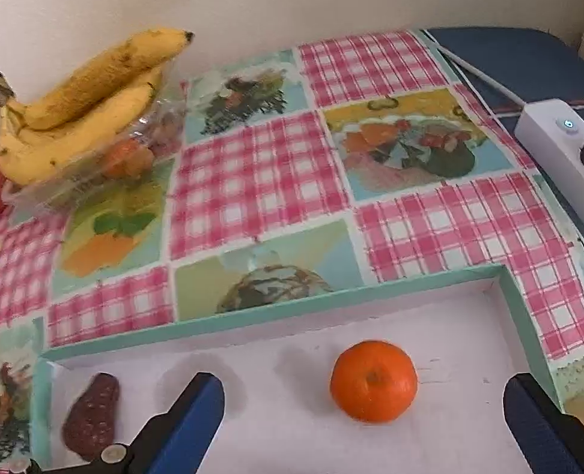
The distance from the camera to the surface at (354, 11) is 13.4 inches.
The tray at (267, 317) appears at a camera distance of 7.1 inches.
Between the avocado at (93, 416) and the tray at (267, 317), the distance is 4.7 inches.
